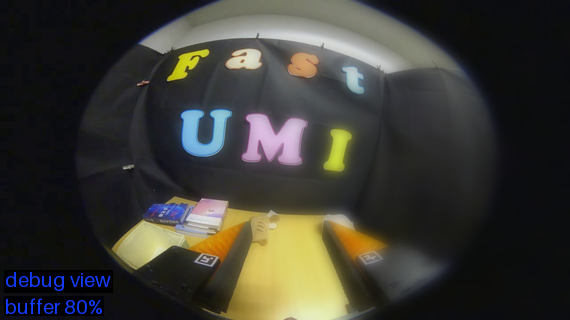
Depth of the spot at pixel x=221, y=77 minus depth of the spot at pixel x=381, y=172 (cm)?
Approx. -21.7 cm.

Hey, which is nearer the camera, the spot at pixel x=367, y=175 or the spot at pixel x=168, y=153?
The spot at pixel x=168, y=153.

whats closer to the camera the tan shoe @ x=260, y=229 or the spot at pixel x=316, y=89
The tan shoe @ x=260, y=229.

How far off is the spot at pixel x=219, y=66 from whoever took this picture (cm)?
Approx. 67.3 cm.

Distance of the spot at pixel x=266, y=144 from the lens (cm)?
Approx. 83.6 cm.

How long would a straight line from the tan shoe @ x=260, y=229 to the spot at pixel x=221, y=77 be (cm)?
Approx. 104.4 cm.

